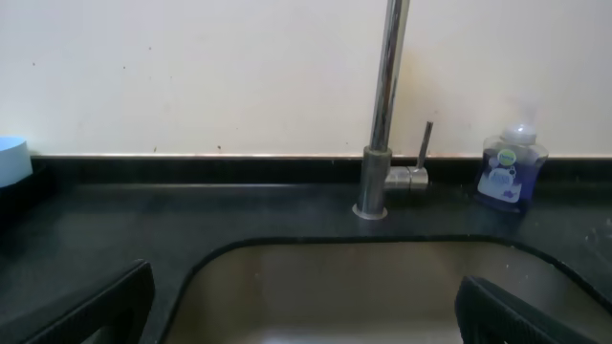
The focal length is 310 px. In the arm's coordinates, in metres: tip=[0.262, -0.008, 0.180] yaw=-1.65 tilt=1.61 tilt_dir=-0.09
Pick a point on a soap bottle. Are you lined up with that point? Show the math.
Soap bottle: pixel (513, 172)
Going straight down, the gripper lands: below the picture
Error right in the picture ~ 0.285 m
Error up in the picture ~ 0.320 m
Picture right, in the arm's axes = (cos(yaw), sin(yaw)) = (cos(-1.65), sin(-1.65)) = (-0.079, -0.997)
Picture up, in the arm's axes = (-sin(yaw), cos(yaw)) = (0.997, -0.079)
Move = error right * picture right + error up * picture up = 0.285 * (-0.079, -0.997) + 0.320 * (0.997, -0.079) = (0.297, -0.309) m
Target = tip + move = (0.262, -0.008) + (0.297, -0.309) = (0.559, -0.317) m
Length of the move = sqrt(0.297**2 + (-0.309)**2) = 0.429 m
Lined up (within 0.02 m)? 0.429 >= 0.02, so no
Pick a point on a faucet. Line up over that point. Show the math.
Faucet: pixel (383, 114)
Going straight down, the gripper lands: below the picture
Error right in the picture ~ 0.091 m
Error up in the picture ~ 0.295 m
Picture right, in the arm's axes = (cos(yaw), sin(yaw)) = (cos(-1.65), sin(-1.65)) = (-0.079, -0.997)
Picture up, in the arm's axes = (-sin(yaw), cos(yaw)) = (0.997, -0.079)
Move = error right * picture right + error up * picture up = 0.091 * (-0.079, -0.997) + 0.295 * (0.997, -0.079) = (0.287, -0.114) m
Target = tip + move = (0.262, -0.008) + (0.287, -0.114) = (0.549, -0.122) m
Length of the move = sqrt(0.287**2 + (-0.114)**2) = 0.309 m
Lined up before moving (within 0.02 m)? 0.309 >= 0.02, so no
